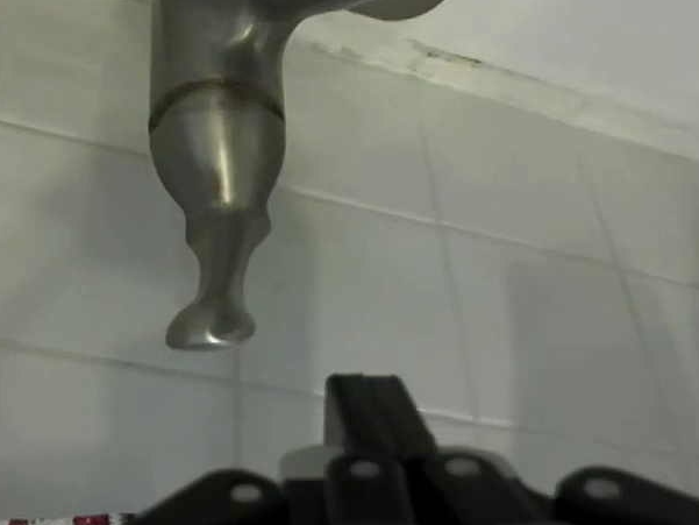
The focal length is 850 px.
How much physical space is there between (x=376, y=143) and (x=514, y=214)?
82mm

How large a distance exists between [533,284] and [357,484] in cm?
33.2

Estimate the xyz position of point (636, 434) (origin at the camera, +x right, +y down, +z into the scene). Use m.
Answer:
(0.130, 0.080, 0.412)

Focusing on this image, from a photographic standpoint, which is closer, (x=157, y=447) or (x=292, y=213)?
(x=157, y=447)

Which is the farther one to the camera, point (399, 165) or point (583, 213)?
point (583, 213)

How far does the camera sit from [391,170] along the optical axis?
446 millimetres

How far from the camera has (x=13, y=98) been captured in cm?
36.5

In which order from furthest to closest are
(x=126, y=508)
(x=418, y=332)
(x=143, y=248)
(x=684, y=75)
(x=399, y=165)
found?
(x=684, y=75)
(x=399, y=165)
(x=418, y=332)
(x=143, y=248)
(x=126, y=508)

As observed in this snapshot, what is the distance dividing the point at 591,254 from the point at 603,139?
10.3 cm

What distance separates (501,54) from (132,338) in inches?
11.21

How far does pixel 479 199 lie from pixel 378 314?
0.362ft

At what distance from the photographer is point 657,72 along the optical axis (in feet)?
1.733

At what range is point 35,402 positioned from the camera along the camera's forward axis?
0.287 metres

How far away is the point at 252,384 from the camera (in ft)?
1.092

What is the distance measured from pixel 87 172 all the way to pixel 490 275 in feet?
0.653

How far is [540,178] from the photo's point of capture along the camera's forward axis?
0.498 meters

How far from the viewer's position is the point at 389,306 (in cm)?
39.0

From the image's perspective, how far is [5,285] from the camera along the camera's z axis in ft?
1.012

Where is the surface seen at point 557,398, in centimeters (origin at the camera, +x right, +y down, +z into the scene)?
(9.3, 6.2, 40.3)

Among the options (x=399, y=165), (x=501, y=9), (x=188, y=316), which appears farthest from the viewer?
(x=501, y=9)

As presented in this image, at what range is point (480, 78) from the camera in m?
0.512

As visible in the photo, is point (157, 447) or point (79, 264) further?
point (79, 264)

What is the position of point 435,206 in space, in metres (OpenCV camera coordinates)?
(0.042, -0.028, 0.445)
